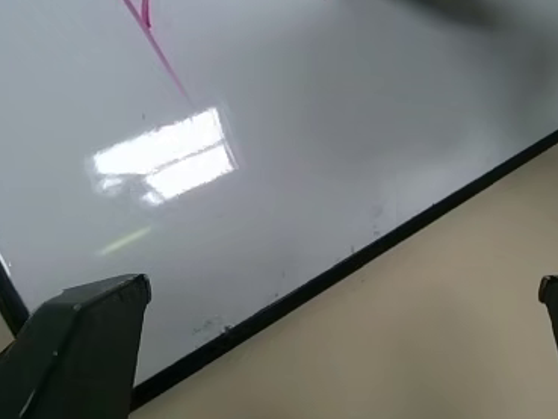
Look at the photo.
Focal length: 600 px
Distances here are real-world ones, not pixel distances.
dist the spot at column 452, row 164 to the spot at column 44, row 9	5 inches.
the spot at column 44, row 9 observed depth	6 inches.
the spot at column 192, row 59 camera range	7 inches.
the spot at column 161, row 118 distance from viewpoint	6 inches.
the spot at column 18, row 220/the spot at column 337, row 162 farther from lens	The spot at column 337, row 162.
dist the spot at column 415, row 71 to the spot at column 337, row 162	2 inches.
